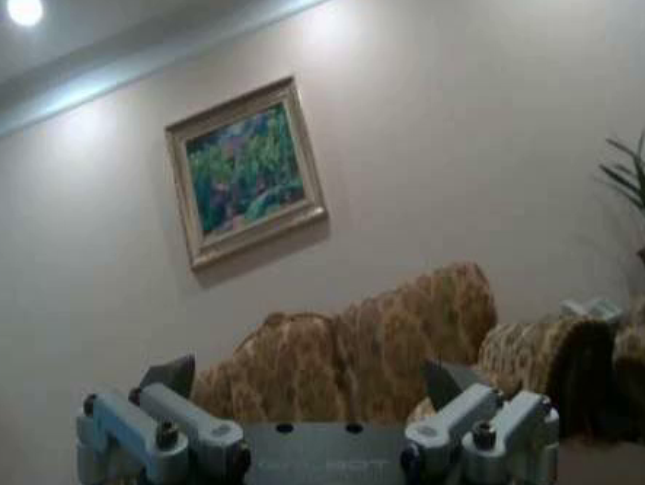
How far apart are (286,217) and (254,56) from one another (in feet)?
2.597

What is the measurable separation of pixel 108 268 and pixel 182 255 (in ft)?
1.439

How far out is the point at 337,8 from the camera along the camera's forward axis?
2.901 meters

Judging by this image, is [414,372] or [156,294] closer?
[414,372]

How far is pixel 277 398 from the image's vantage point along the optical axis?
2264 millimetres

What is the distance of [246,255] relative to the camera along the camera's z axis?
2686 millimetres

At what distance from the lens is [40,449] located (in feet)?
8.190

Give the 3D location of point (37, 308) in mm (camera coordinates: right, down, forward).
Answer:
(-1652, 286, 2607)

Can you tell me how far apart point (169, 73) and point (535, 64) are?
2.204 metres

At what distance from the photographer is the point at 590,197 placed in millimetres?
2771

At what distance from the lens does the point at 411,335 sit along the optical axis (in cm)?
229.2

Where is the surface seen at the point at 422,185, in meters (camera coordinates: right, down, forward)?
(0.570, -0.248, 2.765)

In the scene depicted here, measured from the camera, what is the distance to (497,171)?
9.129 ft

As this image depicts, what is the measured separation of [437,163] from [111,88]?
6.565 ft

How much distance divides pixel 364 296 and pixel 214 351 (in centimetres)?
86.4

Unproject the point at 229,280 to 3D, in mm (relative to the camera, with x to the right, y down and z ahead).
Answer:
(-534, 160, 2662)

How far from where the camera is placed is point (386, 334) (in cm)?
230.2

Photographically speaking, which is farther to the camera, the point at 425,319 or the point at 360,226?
the point at 360,226

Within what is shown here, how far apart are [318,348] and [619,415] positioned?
1.211 metres

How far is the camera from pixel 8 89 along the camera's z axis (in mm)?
2717

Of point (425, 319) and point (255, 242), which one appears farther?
point (255, 242)
